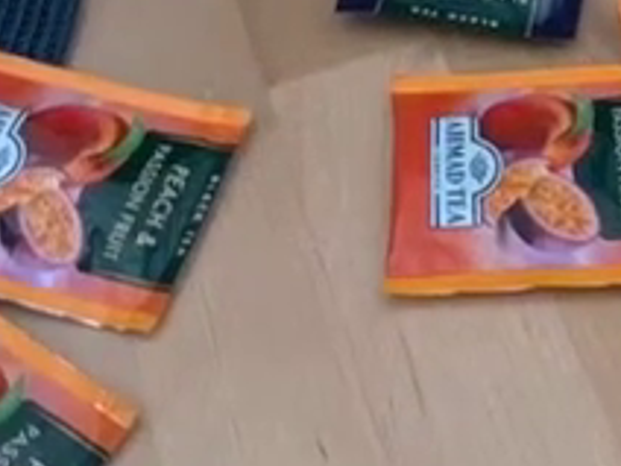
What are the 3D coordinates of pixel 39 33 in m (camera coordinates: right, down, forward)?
(-0.071, -0.053, 0.293)

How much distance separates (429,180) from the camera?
0.234m

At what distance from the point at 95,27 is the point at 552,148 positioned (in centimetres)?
13.5

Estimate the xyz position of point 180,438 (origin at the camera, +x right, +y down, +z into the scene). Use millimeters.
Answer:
(-28, 45, 215)

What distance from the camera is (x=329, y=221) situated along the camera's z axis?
239mm

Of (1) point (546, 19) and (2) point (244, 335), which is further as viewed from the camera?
(1) point (546, 19)

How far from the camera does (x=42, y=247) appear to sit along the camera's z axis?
0.811 ft

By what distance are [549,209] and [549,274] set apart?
0.017m

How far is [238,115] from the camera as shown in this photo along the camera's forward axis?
261mm

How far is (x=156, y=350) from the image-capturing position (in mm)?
229

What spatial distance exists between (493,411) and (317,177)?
7.8 cm

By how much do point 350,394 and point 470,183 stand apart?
59 millimetres

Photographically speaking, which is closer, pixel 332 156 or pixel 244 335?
pixel 244 335

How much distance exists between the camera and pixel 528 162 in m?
0.229

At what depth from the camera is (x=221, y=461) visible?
21.0cm

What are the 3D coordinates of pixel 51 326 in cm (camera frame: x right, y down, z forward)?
(-5.8, 2.3, 23.8)

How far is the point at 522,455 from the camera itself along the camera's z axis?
0.636ft

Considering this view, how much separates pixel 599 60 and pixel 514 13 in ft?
0.088

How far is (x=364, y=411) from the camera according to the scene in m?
0.208
